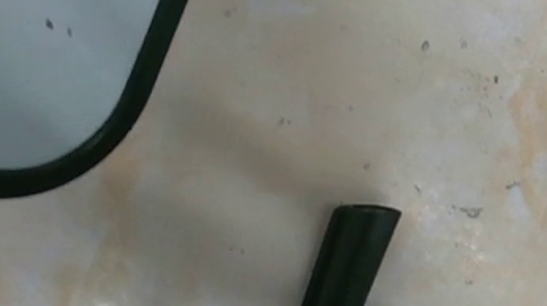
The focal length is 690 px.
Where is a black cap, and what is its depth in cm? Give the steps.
Location: (350, 283)
Opposite edges: (312, 271), (367, 293)
Apparent size = √((367 - 312)² + (293 - 271)²) = 59 px
Real size ≈ 1.4 cm
Distance from the camera = focal length · real size / apparent size = 690 · 1.4 / 59 = 16.4 cm
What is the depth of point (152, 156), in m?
0.16
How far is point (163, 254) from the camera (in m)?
0.16
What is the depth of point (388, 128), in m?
0.16
